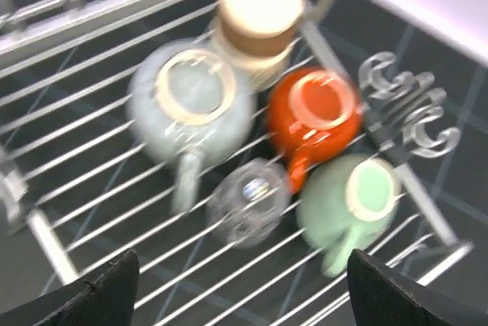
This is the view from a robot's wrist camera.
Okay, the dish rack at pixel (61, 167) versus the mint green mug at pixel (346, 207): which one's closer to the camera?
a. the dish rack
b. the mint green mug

b

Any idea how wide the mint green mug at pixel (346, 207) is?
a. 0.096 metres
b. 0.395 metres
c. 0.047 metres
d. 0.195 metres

a

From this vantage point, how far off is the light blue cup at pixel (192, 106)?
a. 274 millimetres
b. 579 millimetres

a

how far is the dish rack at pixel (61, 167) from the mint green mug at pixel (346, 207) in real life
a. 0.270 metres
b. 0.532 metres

a

